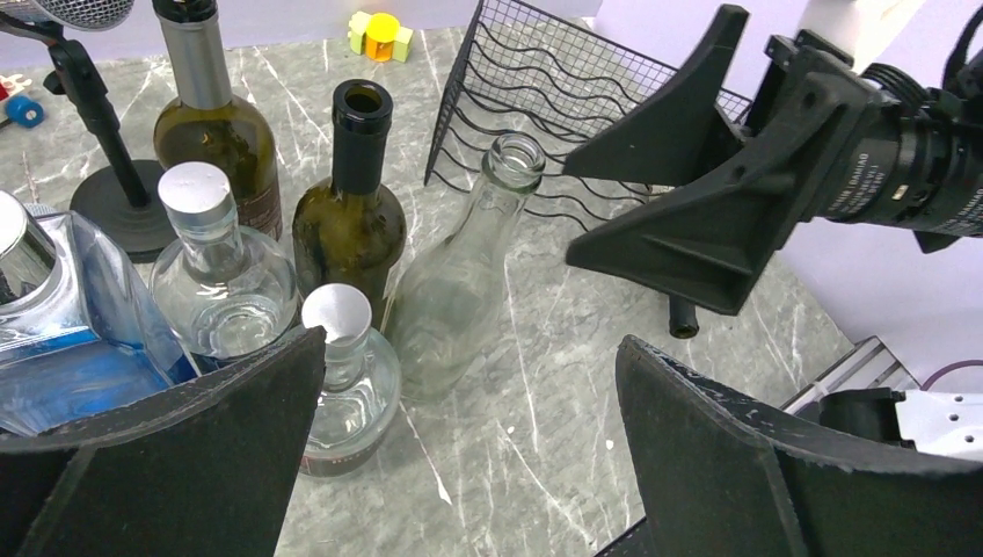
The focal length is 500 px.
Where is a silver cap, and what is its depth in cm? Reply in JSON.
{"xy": [29, 258], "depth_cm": 15.9}
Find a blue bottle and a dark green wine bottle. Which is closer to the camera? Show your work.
Blue bottle: at (90, 348), depth ~ 18.1 cm
Dark green wine bottle: at (349, 217), depth ~ 30.6 cm
Compare the depths: 18.1 < 30.6
Closer: blue bottle
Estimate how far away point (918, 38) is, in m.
0.56
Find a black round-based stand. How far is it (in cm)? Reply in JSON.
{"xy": [138, 229], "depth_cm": 46.3}
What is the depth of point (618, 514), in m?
0.48
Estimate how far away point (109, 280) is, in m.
0.20
